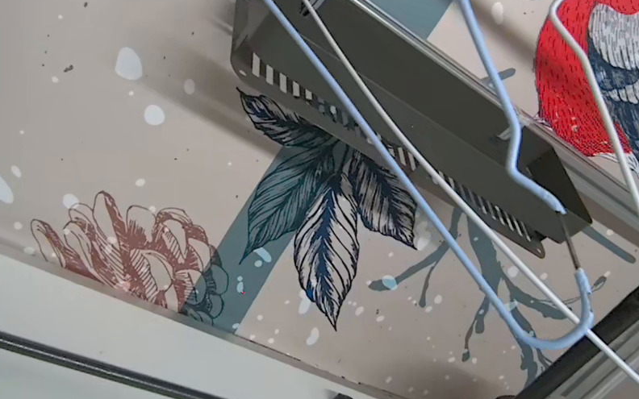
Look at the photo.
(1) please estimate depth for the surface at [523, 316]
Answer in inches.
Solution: I'd say 35.7 inches.
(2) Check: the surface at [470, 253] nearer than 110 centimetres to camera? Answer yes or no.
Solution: yes
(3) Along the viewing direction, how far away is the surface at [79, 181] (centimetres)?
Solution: Its depth is about 60.2 centimetres.
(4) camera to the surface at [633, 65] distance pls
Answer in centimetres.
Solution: Somewhere near 71.6 centimetres.
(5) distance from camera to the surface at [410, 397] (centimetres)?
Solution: Its depth is about 93.5 centimetres.
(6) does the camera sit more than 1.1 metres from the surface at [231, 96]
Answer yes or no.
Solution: no
